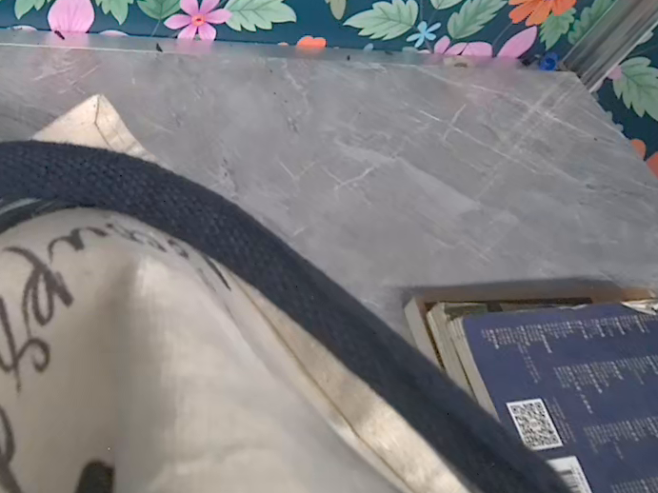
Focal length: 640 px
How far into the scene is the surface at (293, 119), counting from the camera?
The depth is 57.5 cm.
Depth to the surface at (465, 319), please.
The camera is 46.6 cm from the surface at (465, 319).
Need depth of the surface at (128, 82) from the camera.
Somewhere near 51.6 cm.
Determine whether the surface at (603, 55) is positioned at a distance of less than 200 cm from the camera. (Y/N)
Y
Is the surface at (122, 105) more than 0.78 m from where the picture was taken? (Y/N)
N
